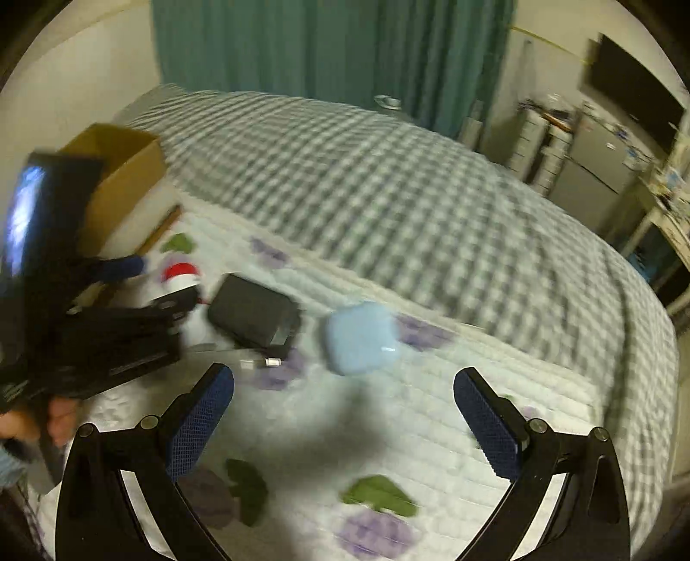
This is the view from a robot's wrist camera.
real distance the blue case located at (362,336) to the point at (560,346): 0.171 m
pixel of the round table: not found
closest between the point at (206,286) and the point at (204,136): the point at (206,286)
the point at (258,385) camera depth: 0.176 m
